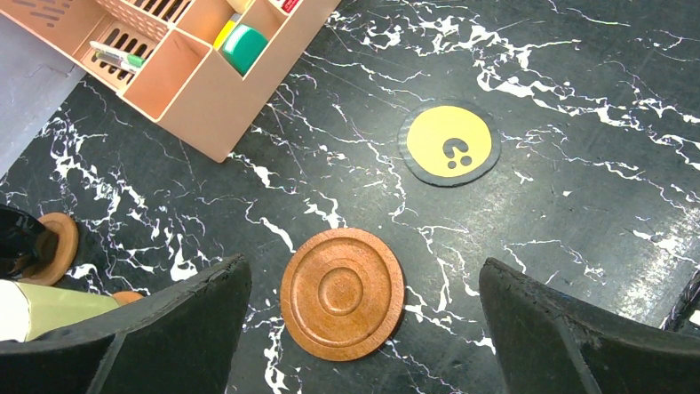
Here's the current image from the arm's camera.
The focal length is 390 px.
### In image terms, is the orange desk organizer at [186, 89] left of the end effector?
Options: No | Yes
Yes

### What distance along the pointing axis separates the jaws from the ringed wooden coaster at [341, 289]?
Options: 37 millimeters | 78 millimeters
78 millimeters

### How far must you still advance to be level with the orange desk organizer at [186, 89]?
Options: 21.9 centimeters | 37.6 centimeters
21.9 centimeters

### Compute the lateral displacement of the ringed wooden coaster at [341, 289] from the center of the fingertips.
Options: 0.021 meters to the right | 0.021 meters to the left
0.021 meters to the left

